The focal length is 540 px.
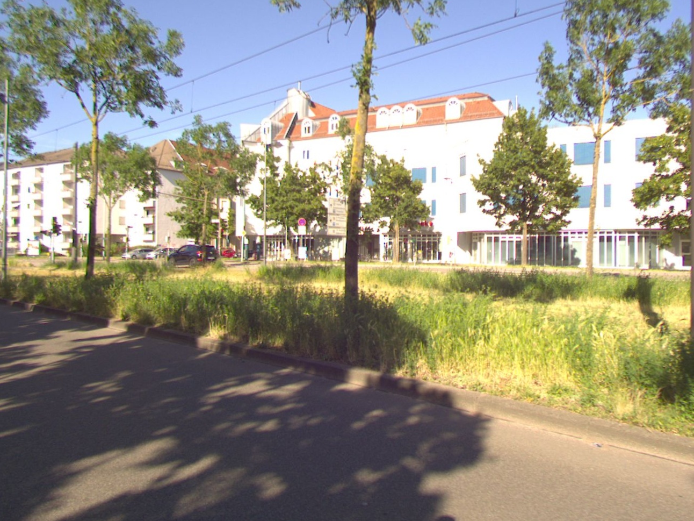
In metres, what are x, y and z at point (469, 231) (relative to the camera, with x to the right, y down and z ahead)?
(10.73, -2.43, 45.73)

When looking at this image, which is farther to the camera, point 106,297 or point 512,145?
point 512,145

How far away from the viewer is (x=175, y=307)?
9.96 m

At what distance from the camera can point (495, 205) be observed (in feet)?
119

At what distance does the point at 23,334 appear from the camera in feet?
32.8

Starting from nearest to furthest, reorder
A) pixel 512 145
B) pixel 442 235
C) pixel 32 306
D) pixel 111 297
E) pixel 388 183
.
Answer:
pixel 111 297, pixel 32 306, pixel 512 145, pixel 388 183, pixel 442 235

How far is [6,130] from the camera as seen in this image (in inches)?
691

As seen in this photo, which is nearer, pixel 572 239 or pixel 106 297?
pixel 106 297

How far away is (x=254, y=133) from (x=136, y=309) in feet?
194

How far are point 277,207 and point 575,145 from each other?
81.6ft

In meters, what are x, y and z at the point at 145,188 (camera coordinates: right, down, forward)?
(-12.66, -4.43, 35.00)

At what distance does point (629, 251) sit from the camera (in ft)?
128

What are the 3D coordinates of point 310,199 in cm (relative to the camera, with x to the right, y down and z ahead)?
(-308, -516, 4654)

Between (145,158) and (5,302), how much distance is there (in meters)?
21.5

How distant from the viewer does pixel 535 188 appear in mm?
30865

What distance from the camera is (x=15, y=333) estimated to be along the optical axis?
10036 millimetres

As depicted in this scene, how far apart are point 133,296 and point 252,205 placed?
4567 cm

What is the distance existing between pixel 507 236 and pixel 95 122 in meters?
36.4

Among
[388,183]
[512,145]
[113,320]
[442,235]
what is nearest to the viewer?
[113,320]

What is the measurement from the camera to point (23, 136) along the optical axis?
19642mm

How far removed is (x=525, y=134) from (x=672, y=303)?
22288 mm

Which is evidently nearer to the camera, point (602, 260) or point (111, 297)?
point (111, 297)

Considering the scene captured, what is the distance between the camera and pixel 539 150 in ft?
101
